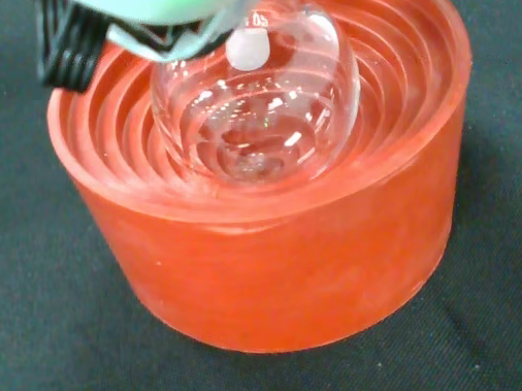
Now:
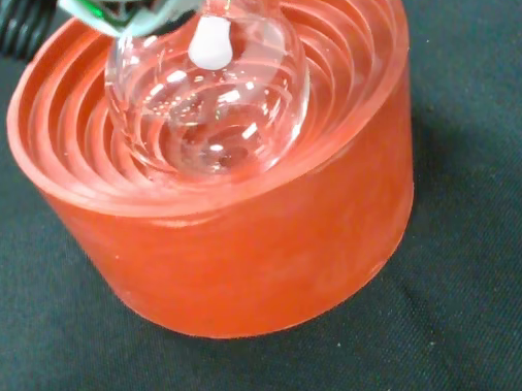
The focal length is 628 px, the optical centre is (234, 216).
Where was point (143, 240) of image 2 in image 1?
[193, 247]
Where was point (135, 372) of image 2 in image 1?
[164, 385]
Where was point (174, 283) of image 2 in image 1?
[217, 293]
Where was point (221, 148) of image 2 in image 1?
[262, 155]
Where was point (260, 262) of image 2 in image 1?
[310, 275]
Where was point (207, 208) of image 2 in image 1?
[267, 216]
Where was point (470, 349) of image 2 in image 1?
[518, 374]
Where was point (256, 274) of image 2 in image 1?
[304, 288]
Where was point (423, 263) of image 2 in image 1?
[465, 284]
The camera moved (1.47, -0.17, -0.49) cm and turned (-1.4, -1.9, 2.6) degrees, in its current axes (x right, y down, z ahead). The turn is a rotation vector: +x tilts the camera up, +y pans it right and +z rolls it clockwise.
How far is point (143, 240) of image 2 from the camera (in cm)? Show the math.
Match in image 1: (193, 247)
Lens distortion: small
Corrected for the turn = (193, 247) rotated by (1.4, 1.9, -2.6) degrees = (215, 233)
Shift in x = 215 − 143 = 72 px
Pixels from centre = 215 − 234 = -19 px
Depth = (focal length × move right − pixels from centre × move ahead) ÷ shift = (628 × 1.47 − (-19) × (-0.49)) ÷ 72 = (923.16 − 9.31) ÷ 72 = 913.85 ÷ 72 = 12.7 cm
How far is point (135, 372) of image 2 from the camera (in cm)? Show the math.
Match in image 1: (164, 385)
Lens distortion: small
Corrected for the turn = (164, 385) rotated by (1.4, 1.9, -2.6) degrees = (193, 371)
Shift in x = 193 − 135 = 58 px
Pixels from centre = 193 − 234 = -41 px
Depth = (focal length × move right − pixels from centre × move ahead) ÷ shift = (628 × 1.47 − (-41) × (-0.49)) ÷ 58 = (923.16 − 20.09) ÷ 58 = 903.07 ÷ 58 = 15.6 cm
